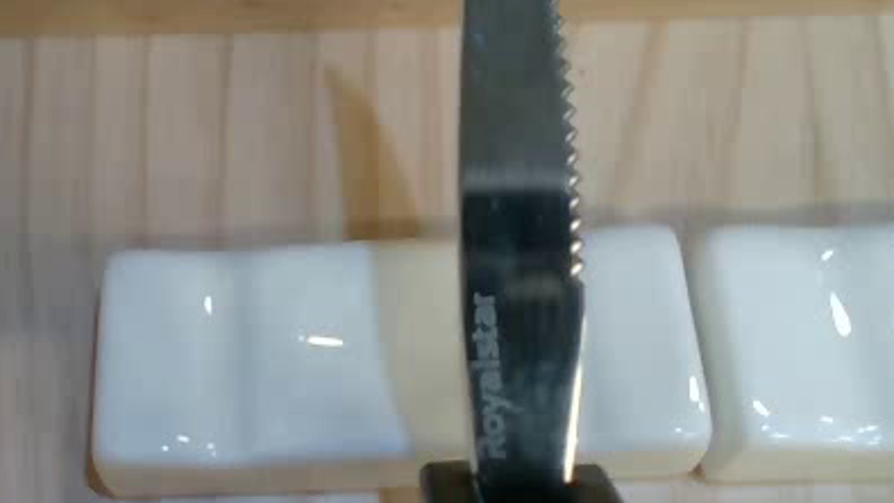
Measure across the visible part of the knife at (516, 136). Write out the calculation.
True size ≈ 1.4 cm
Edges: (459, 138), (573, 135)
Size in pixels = √((573 − 459)² + (138 − 135)²) = 114 px
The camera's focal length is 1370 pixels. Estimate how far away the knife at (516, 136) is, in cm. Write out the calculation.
Depth = focal length × true size / size in pixels = 1370 × 1.4 / 114 = 16.8 cm
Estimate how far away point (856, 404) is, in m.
0.231
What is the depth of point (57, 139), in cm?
27.8
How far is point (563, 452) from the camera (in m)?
0.170
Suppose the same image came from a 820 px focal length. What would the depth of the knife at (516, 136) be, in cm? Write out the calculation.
Depth = focal length × true size / size in pixels = 820 × 1.4 / 114 = 10.1 cm
